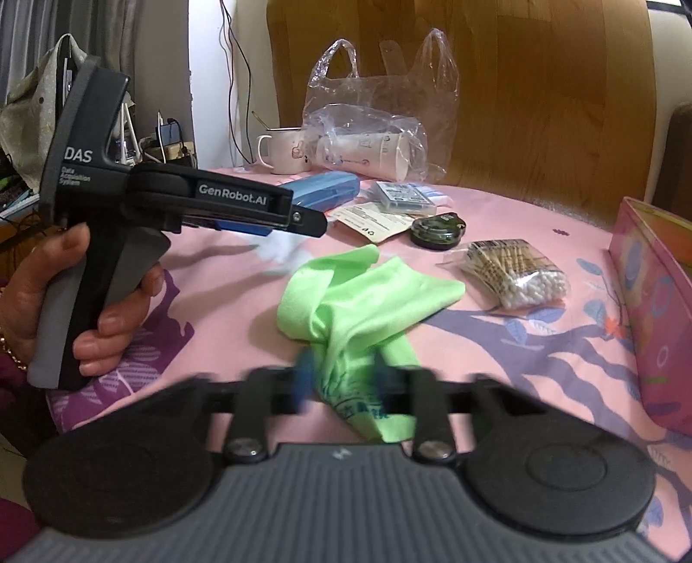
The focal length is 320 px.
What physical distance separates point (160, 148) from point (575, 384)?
82.0cm

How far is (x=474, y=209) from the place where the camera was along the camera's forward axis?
38.2 cm

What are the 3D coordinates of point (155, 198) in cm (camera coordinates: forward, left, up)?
(12.7, 8.5, 3.7)

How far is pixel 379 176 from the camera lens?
0.497 m

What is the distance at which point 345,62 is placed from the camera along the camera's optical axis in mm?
518

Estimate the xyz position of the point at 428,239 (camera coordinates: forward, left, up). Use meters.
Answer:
(0.281, -0.079, 0.036)

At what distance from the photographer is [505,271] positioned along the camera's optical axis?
202 millimetres

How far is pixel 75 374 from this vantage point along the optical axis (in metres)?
0.133

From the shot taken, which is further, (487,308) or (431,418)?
(487,308)

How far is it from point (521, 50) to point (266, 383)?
0.535 m

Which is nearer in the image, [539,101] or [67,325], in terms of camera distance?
[67,325]

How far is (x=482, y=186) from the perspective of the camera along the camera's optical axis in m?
0.490

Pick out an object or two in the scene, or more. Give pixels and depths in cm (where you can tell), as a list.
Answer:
- wooden headboard [541,108]: 36.6 cm
- white enamel mug [284,151]: 53.8 cm
- round dark green compact [438,232]: 28.8 cm
- clear plastic bag [380,113]
- pink patterned bedspread [497,346]: 16.9 cm
- small clear-wrapped pack [402,196]

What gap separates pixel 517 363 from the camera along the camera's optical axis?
156mm

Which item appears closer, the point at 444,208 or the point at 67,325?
the point at 67,325

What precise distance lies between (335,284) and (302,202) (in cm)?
16.9

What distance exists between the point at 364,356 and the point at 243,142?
78.6cm

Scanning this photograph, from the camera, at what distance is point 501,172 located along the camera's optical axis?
0.460 meters
